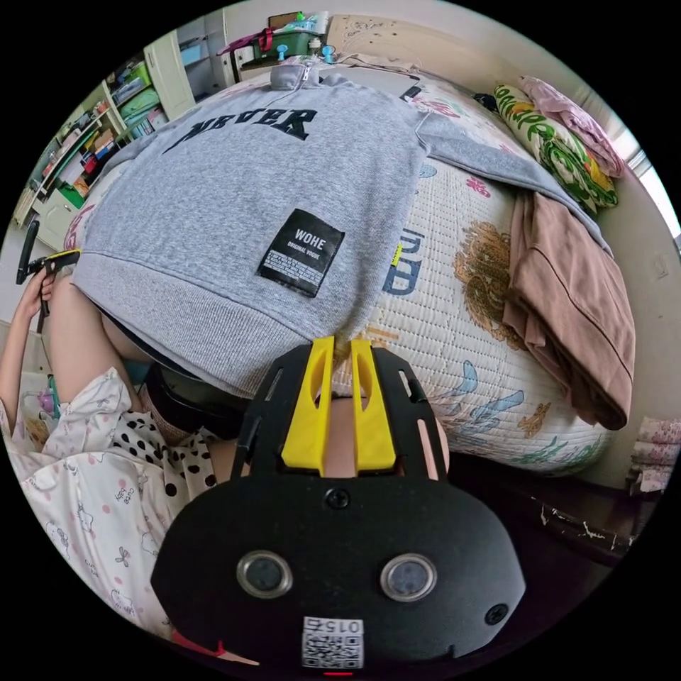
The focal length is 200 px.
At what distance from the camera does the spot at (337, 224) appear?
roughly 7.2 inches
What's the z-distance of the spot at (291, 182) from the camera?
roughly 7.2 inches
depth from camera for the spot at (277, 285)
roughly 6.7 inches
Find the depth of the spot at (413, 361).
roughly 7.5 inches
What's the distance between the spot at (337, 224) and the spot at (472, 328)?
roughly 7.1 inches
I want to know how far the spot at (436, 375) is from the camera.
roughly 7.6 inches
